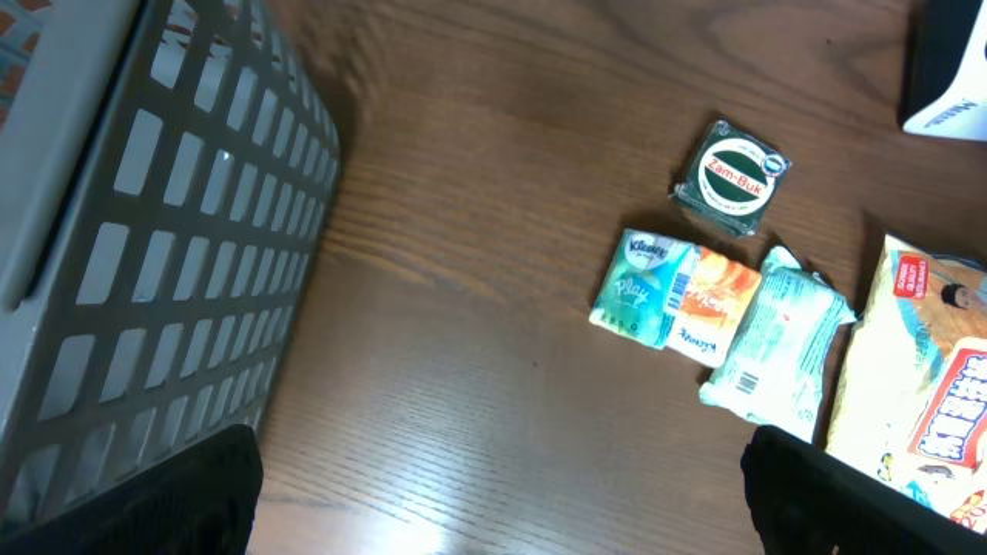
### Would the small green packet seen at x=737, y=168 go between two walls 0.03 metres apart? Answer in JSON.
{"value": false}

